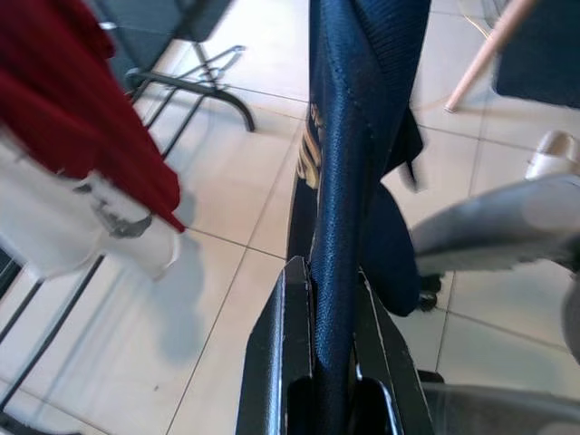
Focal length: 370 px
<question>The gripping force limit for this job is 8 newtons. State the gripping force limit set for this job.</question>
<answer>8 newtons</answer>
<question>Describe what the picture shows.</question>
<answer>A dark gripper holds a piece of navy fabric above a pale tiled floor, with red fabric, a white object and furniture legs around it.</answer>
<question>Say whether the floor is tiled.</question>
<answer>Yes, the floor is tiled.</answer>
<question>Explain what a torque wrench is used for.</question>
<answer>A torque wrench is used to tighten a bolt or nut to a set torque.</answer>
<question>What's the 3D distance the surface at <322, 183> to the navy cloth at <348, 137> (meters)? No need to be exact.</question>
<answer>0.01 m</answer>
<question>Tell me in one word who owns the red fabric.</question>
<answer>Unknown</answer>
